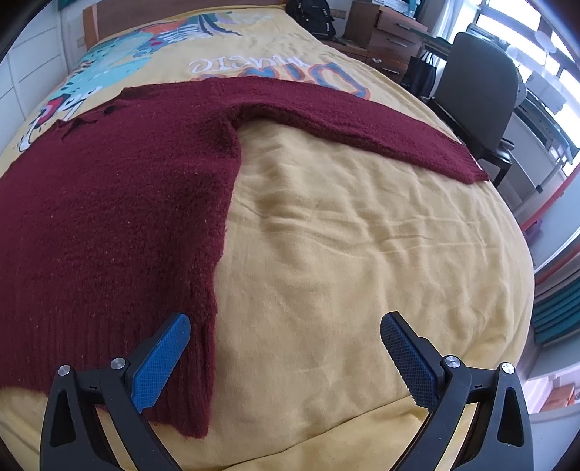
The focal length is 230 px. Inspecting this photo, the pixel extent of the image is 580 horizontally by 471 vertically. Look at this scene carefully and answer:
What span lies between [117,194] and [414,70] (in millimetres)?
1802

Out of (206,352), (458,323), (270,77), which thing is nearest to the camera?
(206,352)

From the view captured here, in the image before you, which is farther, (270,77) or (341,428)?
(270,77)

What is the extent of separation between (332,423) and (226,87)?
407 millimetres

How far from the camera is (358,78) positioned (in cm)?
42.7

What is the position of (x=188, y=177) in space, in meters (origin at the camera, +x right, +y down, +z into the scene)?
(-0.086, -0.050, 0.176)

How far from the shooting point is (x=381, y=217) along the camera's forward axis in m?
0.207

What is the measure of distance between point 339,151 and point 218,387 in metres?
0.249

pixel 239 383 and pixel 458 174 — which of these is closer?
pixel 239 383

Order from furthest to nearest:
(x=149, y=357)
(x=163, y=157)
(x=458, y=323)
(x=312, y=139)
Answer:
(x=312, y=139) → (x=163, y=157) → (x=458, y=323) → (x=149, y=357)

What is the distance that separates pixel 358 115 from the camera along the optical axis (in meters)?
0.276

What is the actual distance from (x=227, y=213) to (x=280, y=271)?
57 millimetres

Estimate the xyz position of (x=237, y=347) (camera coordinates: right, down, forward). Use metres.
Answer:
(-0.034, 0.073, 0.135)

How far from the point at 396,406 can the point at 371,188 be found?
8.11 inches

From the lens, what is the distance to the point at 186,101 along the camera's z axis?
0.835 feet

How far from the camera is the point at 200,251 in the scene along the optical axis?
0.129 metres

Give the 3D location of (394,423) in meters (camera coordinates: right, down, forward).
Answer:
(0.084, 0.146, 0.120)

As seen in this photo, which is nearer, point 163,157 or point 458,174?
point 163,157

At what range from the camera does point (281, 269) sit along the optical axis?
16.6 cm

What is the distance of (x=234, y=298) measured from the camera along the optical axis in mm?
151

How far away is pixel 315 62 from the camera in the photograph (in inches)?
18.02

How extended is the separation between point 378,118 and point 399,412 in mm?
351

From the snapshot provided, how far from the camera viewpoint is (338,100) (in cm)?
29.3
